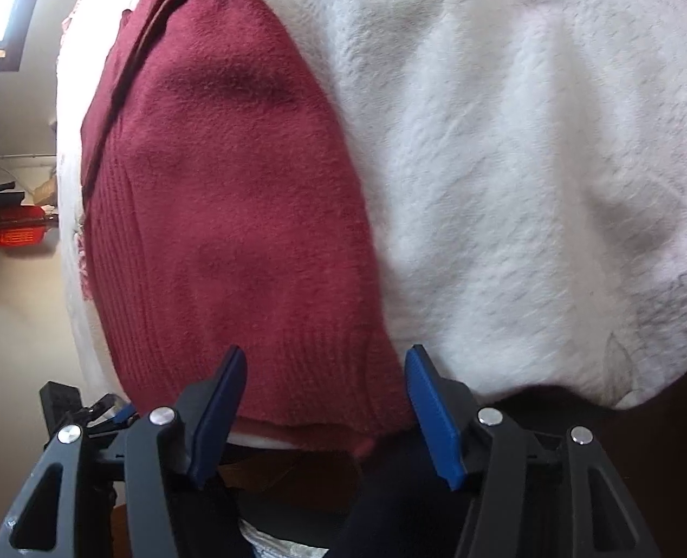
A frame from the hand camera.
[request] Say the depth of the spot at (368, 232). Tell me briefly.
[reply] 13.7 centimetres.
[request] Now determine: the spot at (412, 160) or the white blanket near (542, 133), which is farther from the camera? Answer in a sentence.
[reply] My answer is the spot at (412, 160).
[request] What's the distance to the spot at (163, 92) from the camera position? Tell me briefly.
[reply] About 21.9 centimetres.
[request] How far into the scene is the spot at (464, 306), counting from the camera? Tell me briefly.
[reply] Roughly 11.0 centimetres from the viewpoint.
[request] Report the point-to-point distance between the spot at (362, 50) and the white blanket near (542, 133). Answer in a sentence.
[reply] That's roughly 8.7 centimetres.
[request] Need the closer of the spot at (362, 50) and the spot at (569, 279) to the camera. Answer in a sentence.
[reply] The closer one is the spot at (569, 279).
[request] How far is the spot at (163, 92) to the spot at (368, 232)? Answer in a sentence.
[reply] I'd say 22.9 centimetres.
